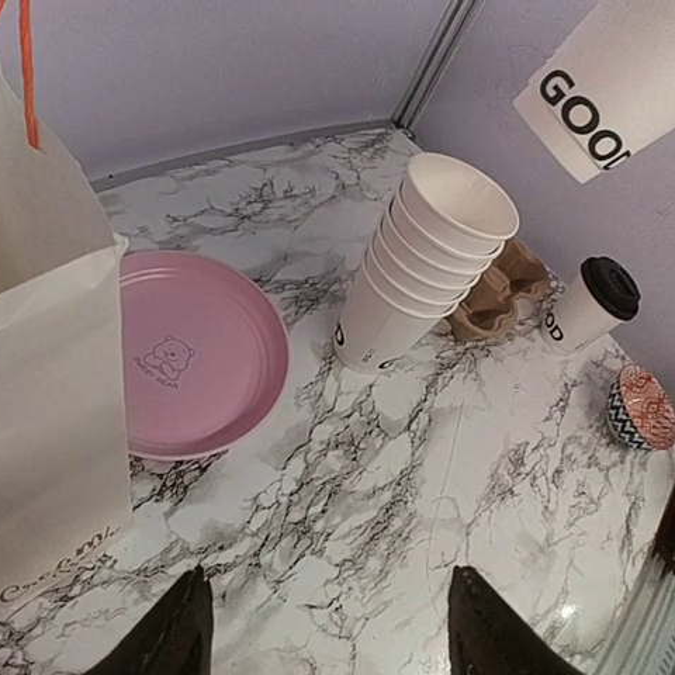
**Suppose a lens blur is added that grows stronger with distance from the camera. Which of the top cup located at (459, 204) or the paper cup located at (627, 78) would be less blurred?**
the paper cup

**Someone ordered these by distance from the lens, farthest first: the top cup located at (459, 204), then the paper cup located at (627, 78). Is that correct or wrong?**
correct

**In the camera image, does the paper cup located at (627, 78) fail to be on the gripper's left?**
yes

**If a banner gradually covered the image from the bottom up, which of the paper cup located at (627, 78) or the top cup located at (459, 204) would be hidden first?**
the top cup

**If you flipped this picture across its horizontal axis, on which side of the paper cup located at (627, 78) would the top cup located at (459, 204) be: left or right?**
left

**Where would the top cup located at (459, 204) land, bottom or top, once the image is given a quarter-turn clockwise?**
bottom

